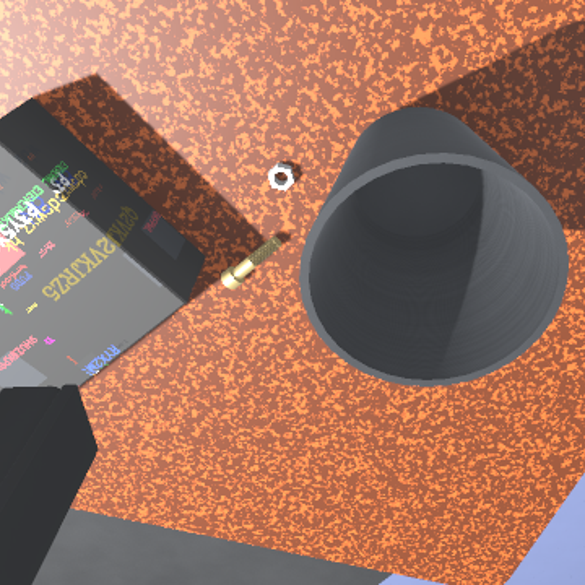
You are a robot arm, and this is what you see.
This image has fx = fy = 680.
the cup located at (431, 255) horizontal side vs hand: right
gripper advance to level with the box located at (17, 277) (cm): 15.0
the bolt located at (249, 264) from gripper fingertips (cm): 20.9
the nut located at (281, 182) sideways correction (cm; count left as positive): 4.5
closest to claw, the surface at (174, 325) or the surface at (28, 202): surface at (28, 202)
